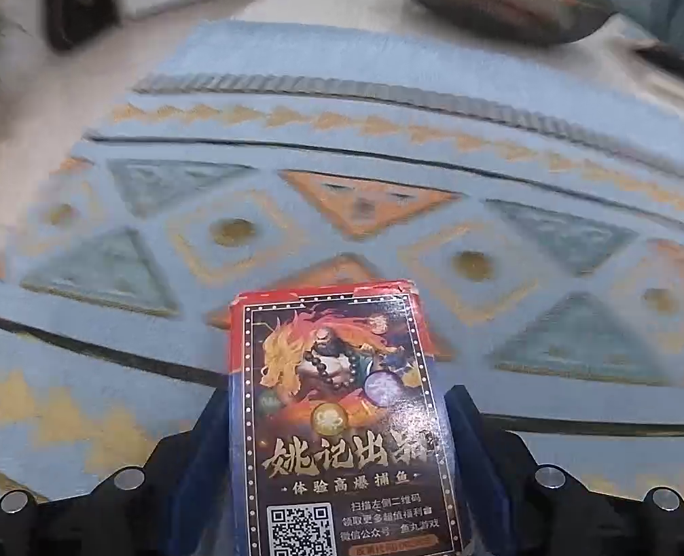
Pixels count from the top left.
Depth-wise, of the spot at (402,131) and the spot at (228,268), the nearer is the spot at (228,268).
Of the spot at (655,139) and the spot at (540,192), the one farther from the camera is the spot at (655,139).
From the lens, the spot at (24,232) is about 170 millimetres away.
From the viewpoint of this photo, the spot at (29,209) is 181 millimetres away.
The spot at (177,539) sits 66 millimetres from the camera.
